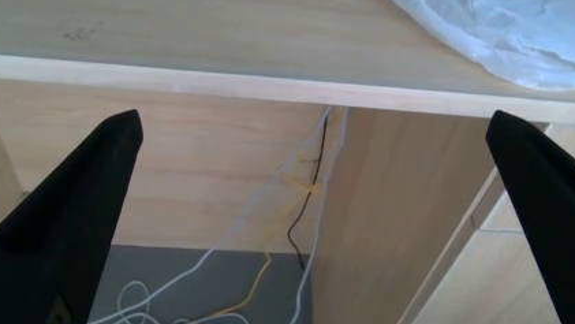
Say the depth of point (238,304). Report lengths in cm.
~116.4cm.
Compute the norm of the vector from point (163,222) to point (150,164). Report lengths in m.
~0.220m.
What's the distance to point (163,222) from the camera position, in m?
~1.170m.
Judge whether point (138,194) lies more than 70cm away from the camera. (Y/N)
Y.
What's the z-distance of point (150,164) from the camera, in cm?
~100.9cm.
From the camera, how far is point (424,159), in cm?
~52.1cm.
